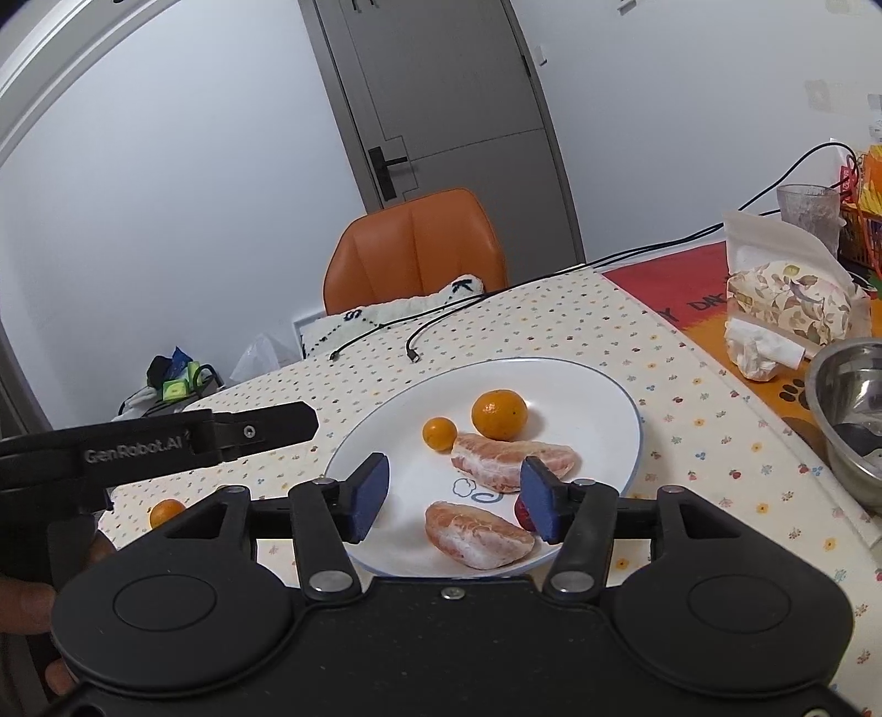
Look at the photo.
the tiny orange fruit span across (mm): 25
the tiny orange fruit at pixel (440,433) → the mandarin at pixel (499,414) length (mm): 48
